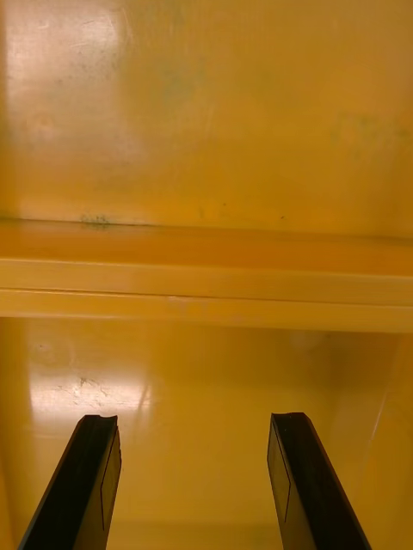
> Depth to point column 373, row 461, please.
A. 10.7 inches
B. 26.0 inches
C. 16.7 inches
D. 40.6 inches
A.
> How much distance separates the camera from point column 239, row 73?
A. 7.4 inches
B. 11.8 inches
A.
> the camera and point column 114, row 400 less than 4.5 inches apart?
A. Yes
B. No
B.
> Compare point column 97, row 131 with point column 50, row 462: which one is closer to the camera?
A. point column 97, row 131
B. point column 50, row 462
A.
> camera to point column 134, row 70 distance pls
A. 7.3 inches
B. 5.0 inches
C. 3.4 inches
A.
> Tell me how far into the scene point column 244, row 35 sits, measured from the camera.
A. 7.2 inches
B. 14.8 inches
A.
